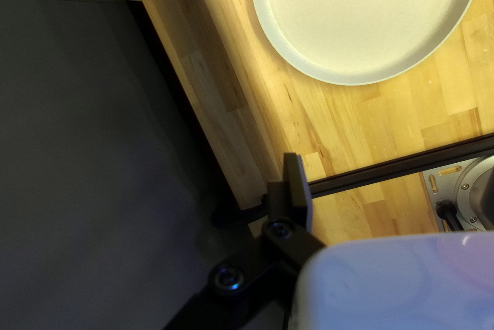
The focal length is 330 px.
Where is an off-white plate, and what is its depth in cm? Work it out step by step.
Position in the image: (353, 35)
Edges: (267, 37), (447, 37)
Span in pixels = 447 − 267 = 180 px
Actual span ≈ 21.4 cm
Distance = focal length × actual span / span in pixels = 330 × 21.4 / 180 = 39.2 cm
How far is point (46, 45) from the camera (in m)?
0.425
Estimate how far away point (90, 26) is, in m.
0.508
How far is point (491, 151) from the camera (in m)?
0.433
